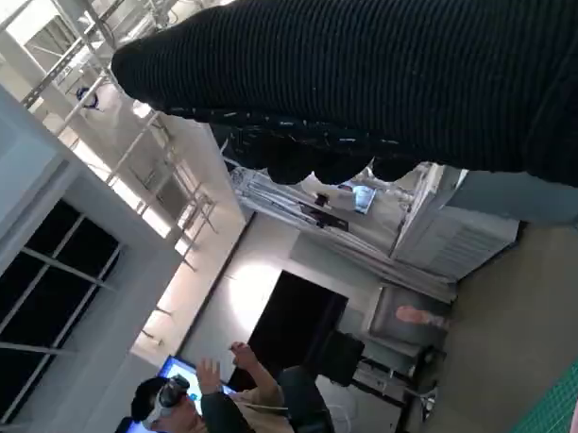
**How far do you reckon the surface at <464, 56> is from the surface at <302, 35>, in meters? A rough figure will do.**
I get 0.03 meters.

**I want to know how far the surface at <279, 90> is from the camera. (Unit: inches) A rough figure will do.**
The surface at <279, 90> sits about 3 inches away.

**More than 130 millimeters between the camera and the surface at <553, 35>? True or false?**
False.

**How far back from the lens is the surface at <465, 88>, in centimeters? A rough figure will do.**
It's 6 centimeters away.

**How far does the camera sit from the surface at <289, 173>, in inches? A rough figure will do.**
Its depth is about 5 inches.

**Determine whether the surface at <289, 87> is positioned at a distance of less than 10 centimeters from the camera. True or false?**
True.

